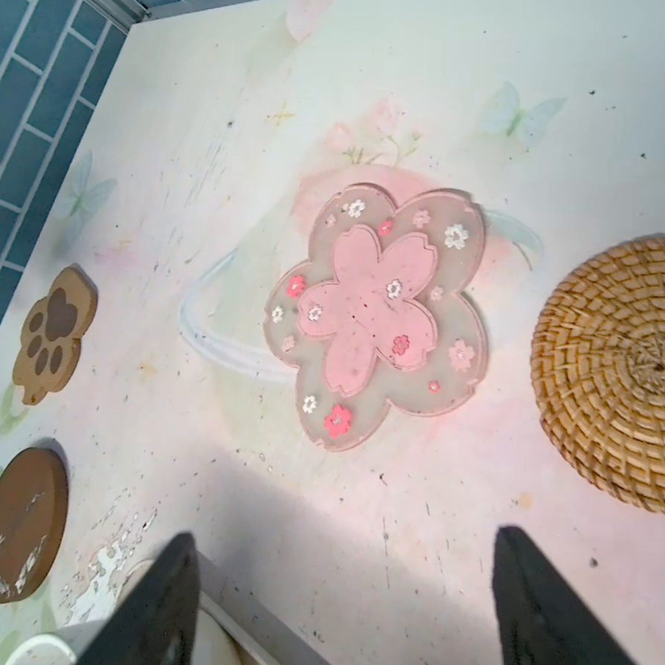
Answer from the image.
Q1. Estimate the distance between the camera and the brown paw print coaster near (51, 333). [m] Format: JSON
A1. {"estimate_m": 0.497}

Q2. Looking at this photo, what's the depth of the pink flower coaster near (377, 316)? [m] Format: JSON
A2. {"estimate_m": 0.300}

